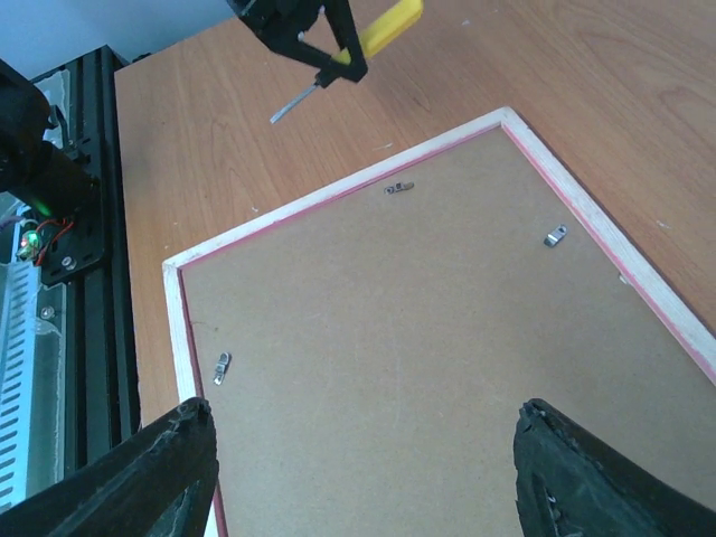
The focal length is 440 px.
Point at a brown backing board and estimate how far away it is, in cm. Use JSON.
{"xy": [392, 327], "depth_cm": 32.0}
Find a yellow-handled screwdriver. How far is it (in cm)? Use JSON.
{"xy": [394, 16], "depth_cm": 32.9}
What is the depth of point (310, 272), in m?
0.363
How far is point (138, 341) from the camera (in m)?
0.373
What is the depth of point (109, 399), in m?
0.350
